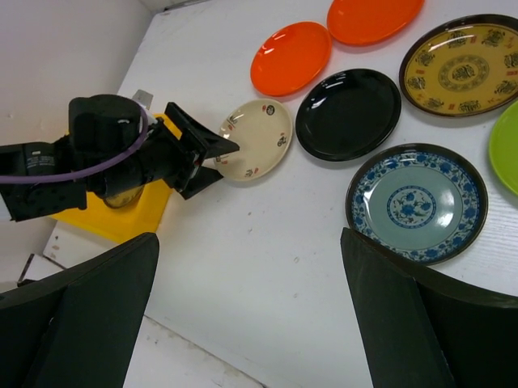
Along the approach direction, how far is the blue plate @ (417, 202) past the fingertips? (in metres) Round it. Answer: 0.15 metres
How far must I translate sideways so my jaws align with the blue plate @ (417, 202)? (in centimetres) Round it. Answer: right 19 centimetres
